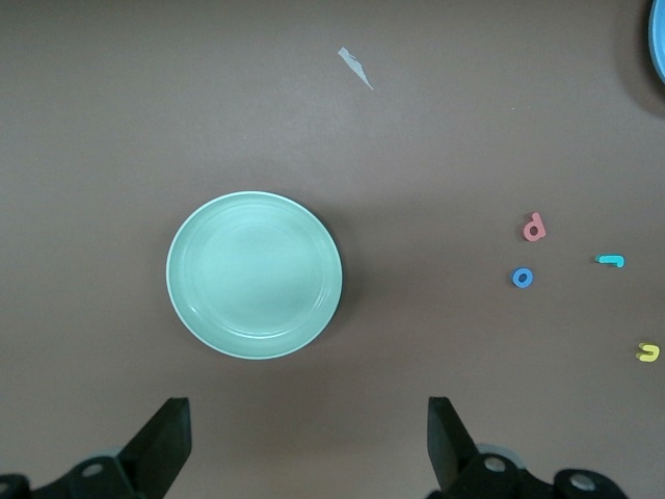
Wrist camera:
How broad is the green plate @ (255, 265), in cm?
Approx. 19.8 cm.
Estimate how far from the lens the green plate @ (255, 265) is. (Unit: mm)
Approx. 475 mm.
